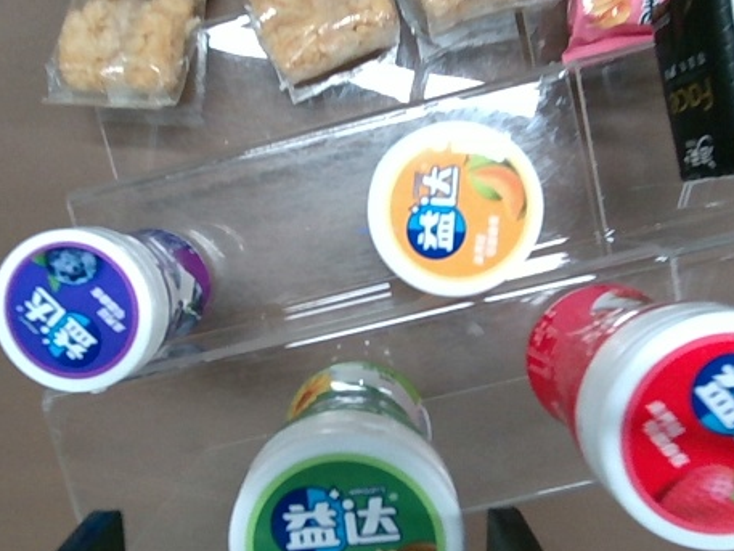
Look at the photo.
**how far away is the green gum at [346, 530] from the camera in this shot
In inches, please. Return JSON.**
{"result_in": 5.4}

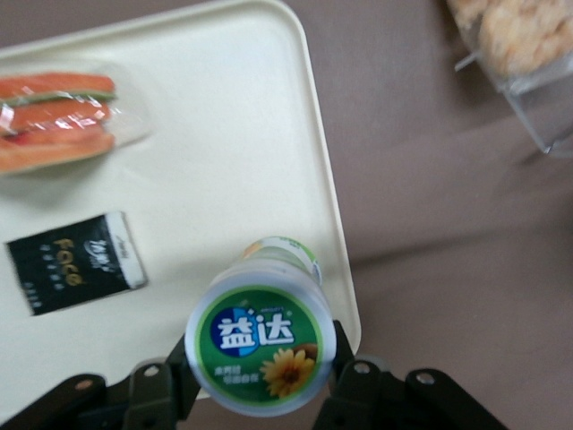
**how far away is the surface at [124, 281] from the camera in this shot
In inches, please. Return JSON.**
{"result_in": 9.1}

